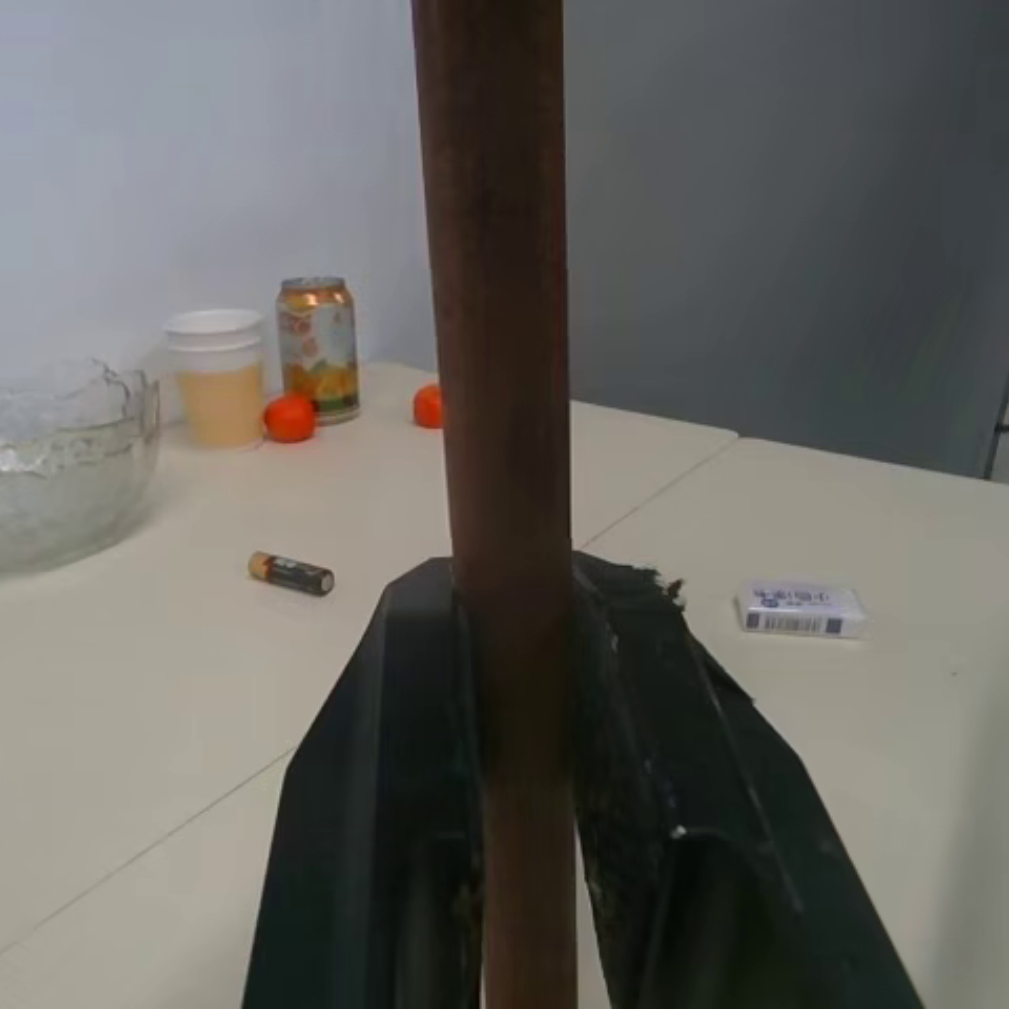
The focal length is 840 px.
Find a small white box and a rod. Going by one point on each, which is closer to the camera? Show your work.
Small white box: pixel (799, 610), depth: about 37.7 cm
Rod: pixel (490, 421), depth: about 7.5 cm
Compare the depths: 7.5 < 37.7
Closer to the camera: rod
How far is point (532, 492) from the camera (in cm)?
7.8
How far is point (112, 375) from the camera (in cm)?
57.7
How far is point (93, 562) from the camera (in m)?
0.473
